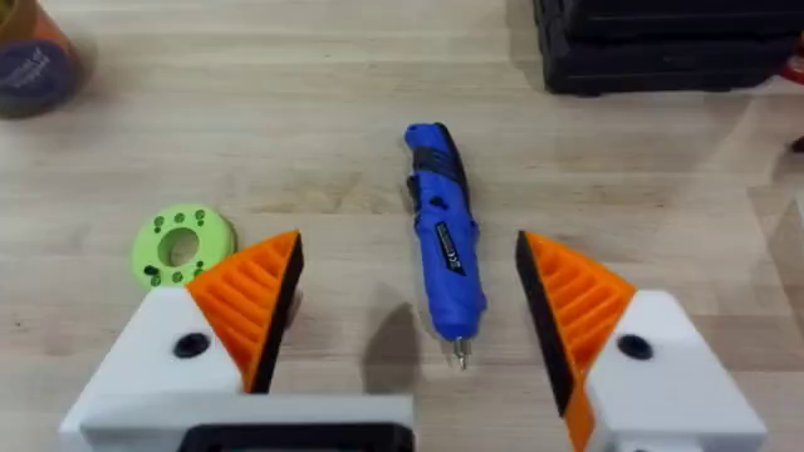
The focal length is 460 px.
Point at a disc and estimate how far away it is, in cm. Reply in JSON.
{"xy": [180, 242], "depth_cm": 43.6}
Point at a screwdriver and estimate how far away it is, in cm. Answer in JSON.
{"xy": [442, 239], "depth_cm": 38.7}
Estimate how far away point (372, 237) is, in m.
0.435
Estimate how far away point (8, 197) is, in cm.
46.3
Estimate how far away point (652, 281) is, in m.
0.410
